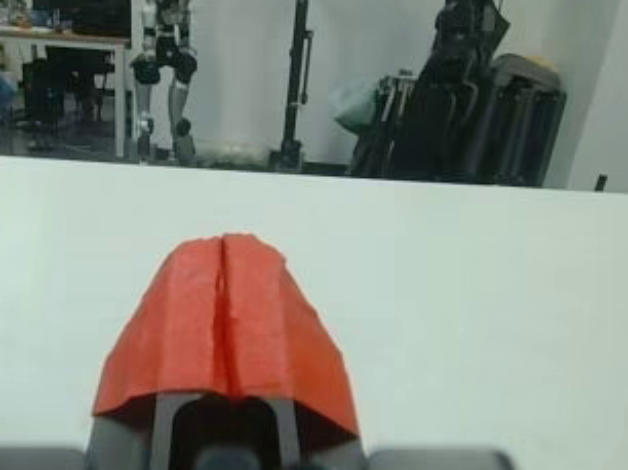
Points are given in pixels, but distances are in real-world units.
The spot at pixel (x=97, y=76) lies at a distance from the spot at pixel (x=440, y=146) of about 229.7 cm.
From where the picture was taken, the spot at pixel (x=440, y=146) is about 199.2 cm away.
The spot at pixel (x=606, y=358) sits 39.1 cm from the camera.
